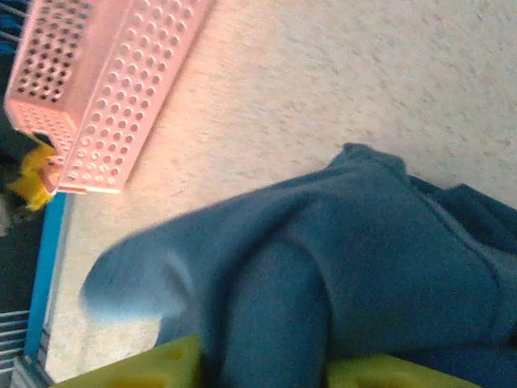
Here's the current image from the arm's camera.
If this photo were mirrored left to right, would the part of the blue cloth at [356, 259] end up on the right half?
no

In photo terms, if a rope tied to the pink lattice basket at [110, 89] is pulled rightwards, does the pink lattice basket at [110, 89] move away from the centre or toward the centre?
toward the centre

